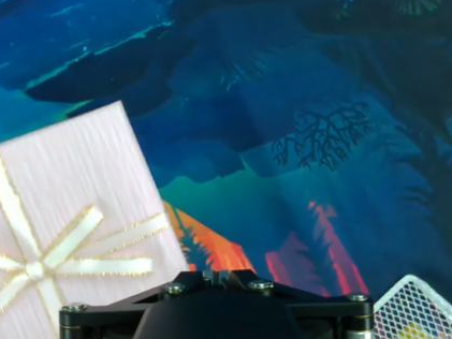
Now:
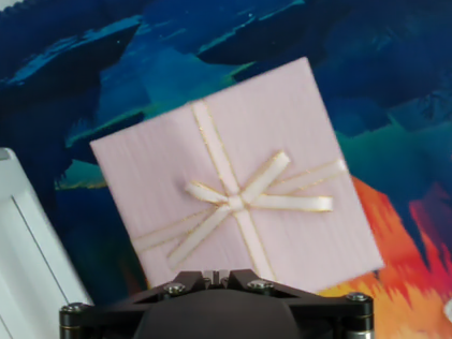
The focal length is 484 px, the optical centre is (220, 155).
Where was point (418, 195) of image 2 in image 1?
[273, 246]
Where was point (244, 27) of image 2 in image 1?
[77, 62]
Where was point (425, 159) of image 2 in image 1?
[281, 207]
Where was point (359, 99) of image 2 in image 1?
[208, 142]
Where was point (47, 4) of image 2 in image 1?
out of view
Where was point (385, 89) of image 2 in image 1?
[237, 131]
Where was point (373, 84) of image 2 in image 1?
[223, 125]
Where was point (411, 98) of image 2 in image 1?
[265, 141]
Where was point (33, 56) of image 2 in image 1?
out of view
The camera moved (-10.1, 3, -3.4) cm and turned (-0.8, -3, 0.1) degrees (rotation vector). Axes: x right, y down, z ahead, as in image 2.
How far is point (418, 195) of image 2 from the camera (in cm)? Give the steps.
Same point in image 1: (273, 246)
Lens distortion: small
Corrected for the turn = (273, 246) rotated by (0.8, 3, -0.1) degrees = (299, 240)
Parallax in x = 299 - 418 = -119 px
Pixels from centre = 299 - 220 = 79 px
Depth = (focal length × move right - pixels from centre × move ahead) / parallax = (484 × (-10.1) - 79 × (-3.4)) / (-119) = (-4888.4 - (-268.6)) / (-119) = -4619.8 / (-119) = 38.8 cm
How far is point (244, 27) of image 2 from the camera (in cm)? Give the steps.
Same point in image 1: (77, 62)
Lens distortion: small
Corrected for the turn = (77, 62) rotated by (0.8, 3, -0.1) degrees = (104, 57)
Parallax in x = 104 - 244 = -140 px
Pixels from centre = 104 - 220 = -116 px
Depth = (focal length × move right - pixels from centre × move ahead) / parallax = (484 × (-10.1) - (-116) × (-3.4)) / (-140) = (-4888.4 - 394.4) / (-140) = -5282.8 / (-140) = 37.7 cm
